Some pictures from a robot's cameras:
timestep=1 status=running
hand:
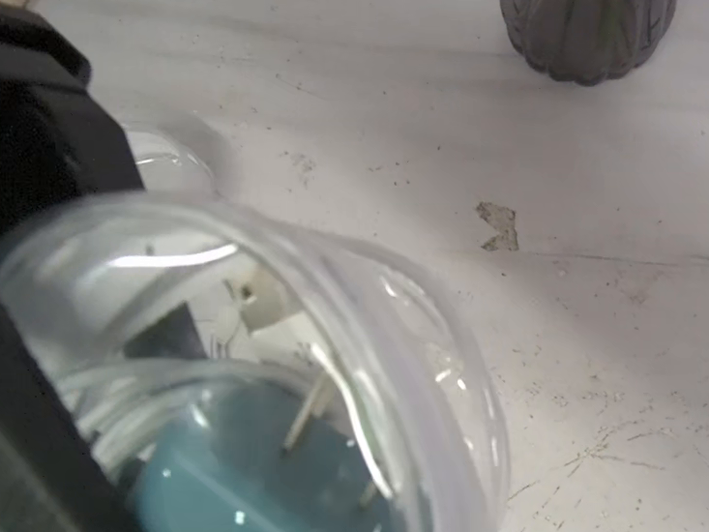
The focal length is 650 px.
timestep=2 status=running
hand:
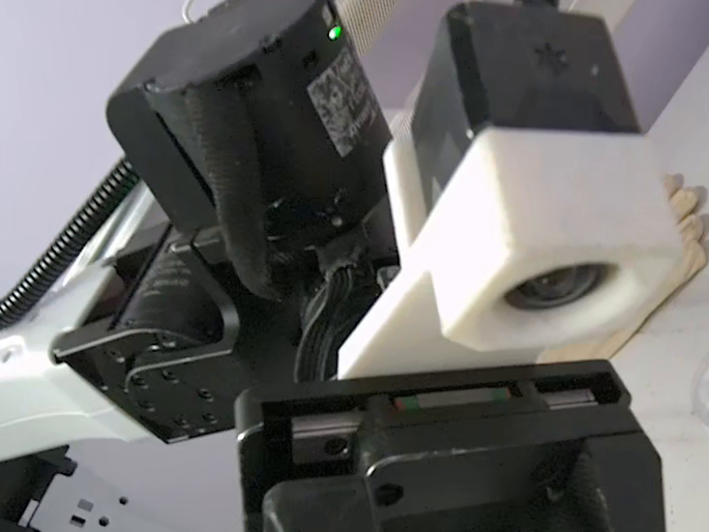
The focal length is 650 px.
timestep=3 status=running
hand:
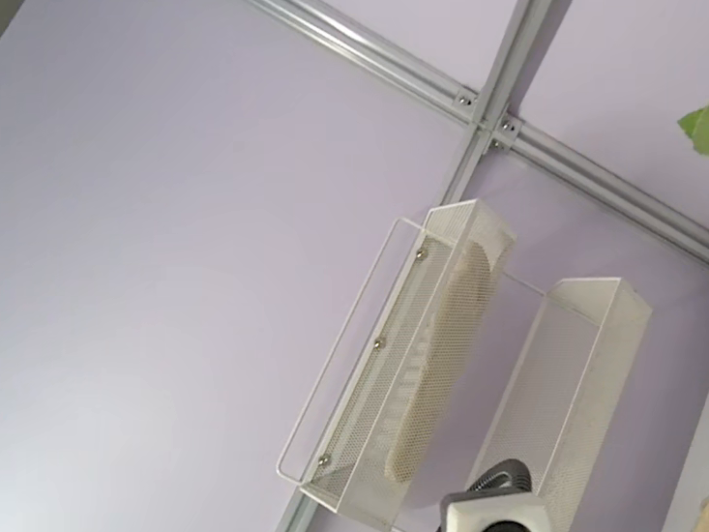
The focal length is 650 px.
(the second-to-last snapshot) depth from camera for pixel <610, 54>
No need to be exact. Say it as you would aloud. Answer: Four inches
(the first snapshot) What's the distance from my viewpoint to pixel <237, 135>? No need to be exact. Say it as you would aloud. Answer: Seventeen inches
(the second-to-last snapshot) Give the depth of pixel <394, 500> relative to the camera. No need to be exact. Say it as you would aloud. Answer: Six inches
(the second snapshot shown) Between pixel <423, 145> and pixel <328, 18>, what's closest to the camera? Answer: Pixel <423, 145>
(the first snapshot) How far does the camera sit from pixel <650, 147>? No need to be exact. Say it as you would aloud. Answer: Fifteen inches
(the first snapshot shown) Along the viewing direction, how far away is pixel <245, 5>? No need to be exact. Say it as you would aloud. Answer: Eighteen inches
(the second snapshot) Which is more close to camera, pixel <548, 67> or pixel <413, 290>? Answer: Pixel <548, 67>
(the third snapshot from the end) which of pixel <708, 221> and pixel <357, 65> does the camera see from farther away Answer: Pixel <357, 65>
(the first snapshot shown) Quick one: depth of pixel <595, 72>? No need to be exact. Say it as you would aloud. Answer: Fifteen inches
